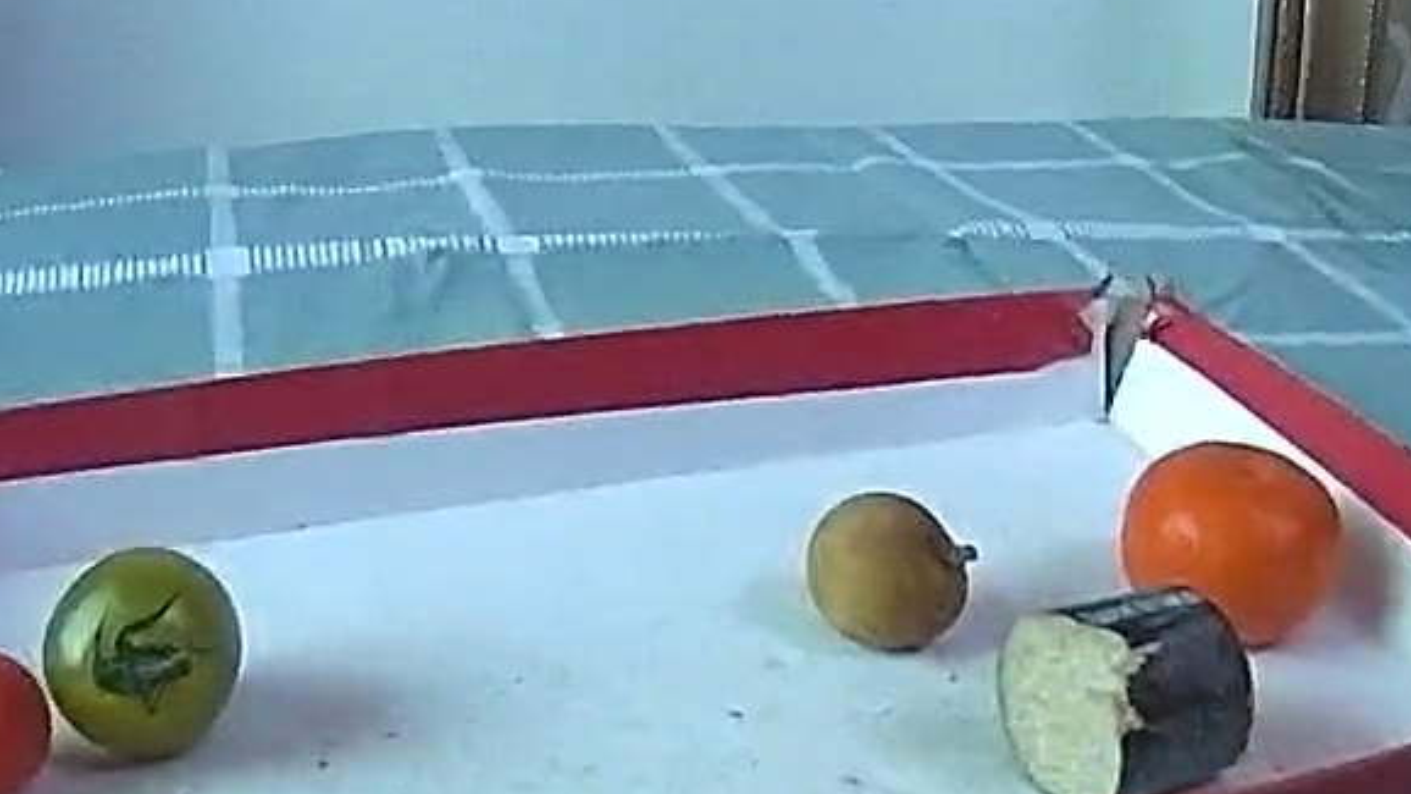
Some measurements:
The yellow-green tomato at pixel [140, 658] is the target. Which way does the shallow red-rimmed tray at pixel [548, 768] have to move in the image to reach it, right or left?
left
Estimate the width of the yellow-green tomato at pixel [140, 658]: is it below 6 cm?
yes
